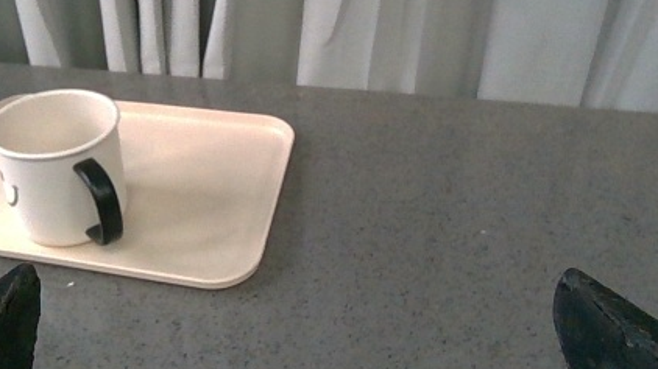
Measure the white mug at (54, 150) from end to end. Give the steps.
Real span ≈ 12.0 cm
Edge pixels: (49, 92), (62, 245)
Span in pixels = √((62 - 49)² + (245 - 92)²) = 154 px
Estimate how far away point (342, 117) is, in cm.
62.5
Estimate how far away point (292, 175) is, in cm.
54.0
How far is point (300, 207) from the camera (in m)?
0.50
